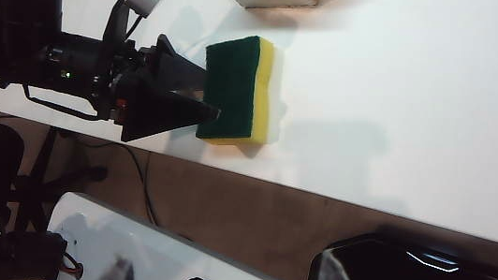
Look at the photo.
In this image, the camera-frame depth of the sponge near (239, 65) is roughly 426 millimeters.
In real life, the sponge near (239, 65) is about 106 millimeters long.
